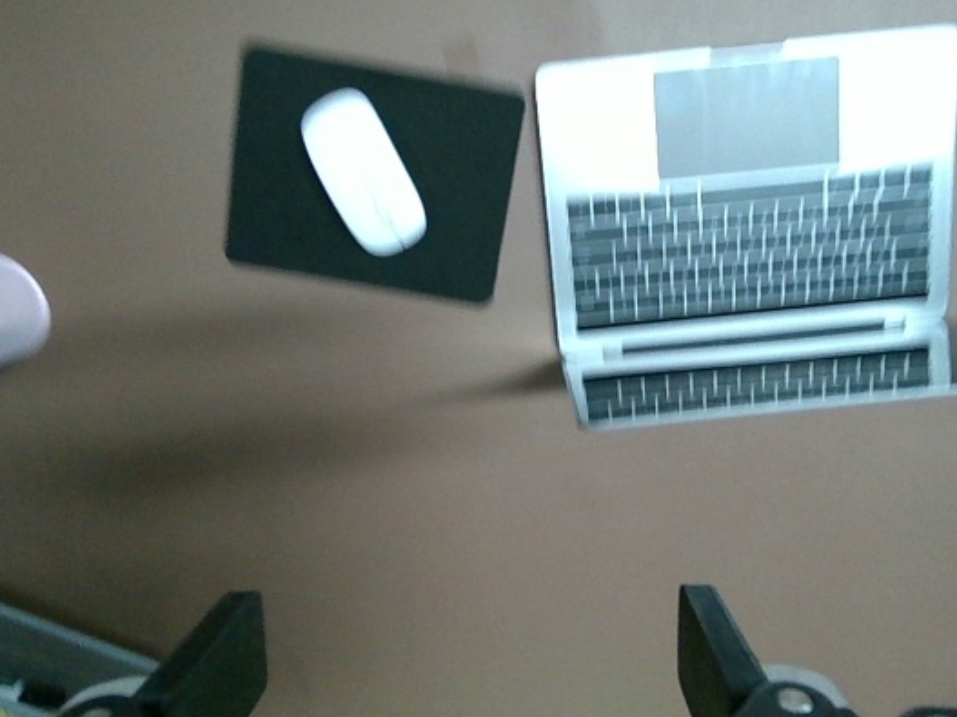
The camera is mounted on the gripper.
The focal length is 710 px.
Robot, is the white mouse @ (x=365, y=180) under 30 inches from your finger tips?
yes

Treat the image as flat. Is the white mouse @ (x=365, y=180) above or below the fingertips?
above

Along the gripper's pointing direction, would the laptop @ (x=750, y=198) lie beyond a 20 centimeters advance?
yes

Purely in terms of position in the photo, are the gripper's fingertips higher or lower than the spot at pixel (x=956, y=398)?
lower

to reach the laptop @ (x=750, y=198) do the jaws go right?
yes

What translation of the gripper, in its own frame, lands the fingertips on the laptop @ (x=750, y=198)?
right 7.1 inches, up 5.3 inches, forward 14.5 inches

